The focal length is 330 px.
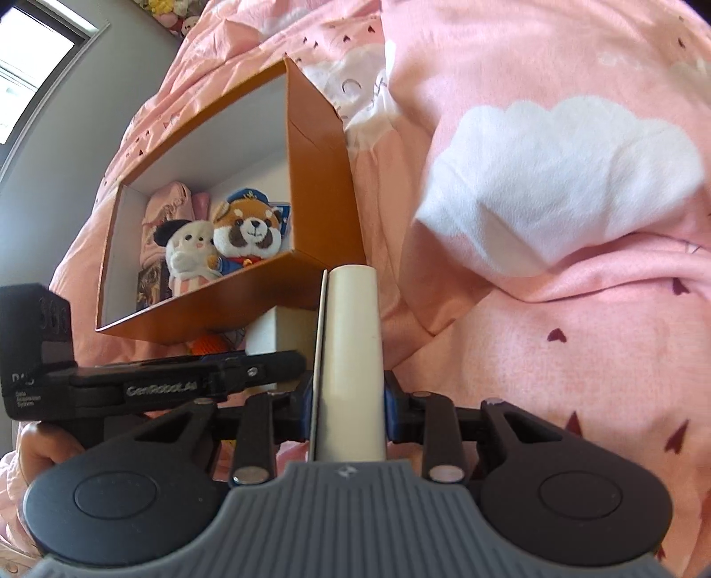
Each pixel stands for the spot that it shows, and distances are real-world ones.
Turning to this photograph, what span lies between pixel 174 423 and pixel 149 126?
74.4 cm

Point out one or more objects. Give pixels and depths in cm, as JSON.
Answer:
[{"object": "white flat box", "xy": [353, 347], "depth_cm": 12.3}]

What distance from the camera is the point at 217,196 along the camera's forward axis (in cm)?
41.4

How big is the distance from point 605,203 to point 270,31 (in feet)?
2.24

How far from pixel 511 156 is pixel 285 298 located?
189 mm

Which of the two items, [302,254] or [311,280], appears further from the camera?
[311,280]

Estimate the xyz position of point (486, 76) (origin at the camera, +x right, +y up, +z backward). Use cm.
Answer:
(8.2, 13.3, -15.4)

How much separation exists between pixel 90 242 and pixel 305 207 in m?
0.40

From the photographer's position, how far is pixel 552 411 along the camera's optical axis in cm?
10.1

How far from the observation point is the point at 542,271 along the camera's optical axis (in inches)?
6.59

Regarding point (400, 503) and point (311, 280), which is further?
point (311, 280)

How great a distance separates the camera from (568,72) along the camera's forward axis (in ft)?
0.40

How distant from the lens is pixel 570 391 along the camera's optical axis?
0.10 metres

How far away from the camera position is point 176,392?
0.14 meters

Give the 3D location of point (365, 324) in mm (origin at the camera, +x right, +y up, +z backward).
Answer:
(6, -10, -130)

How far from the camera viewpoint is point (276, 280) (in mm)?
222

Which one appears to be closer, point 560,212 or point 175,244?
point 560,212

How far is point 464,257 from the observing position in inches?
7.18
